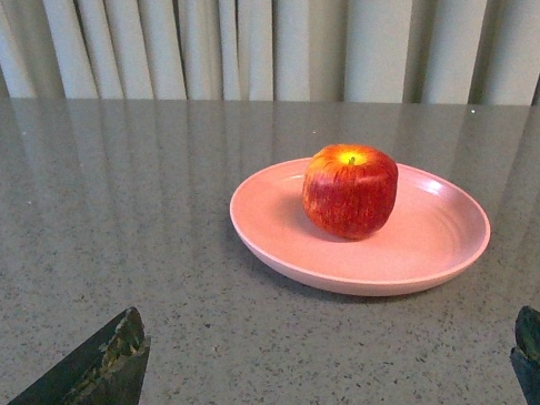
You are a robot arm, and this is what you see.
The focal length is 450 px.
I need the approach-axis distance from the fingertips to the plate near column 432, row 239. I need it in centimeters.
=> 21 centimeters in the pointing direction.
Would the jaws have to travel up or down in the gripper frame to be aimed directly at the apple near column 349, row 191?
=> It's down.
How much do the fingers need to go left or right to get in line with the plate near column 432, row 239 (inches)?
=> About 4 inches to the right.
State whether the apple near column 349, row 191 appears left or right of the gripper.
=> It's right for the apple near column 349, row 191.
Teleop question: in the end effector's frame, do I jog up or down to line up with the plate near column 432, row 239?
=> Shift down.
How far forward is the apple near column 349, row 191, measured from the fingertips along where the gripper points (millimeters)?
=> The apple near column 349, row 191 is 199 millimeters ahead.
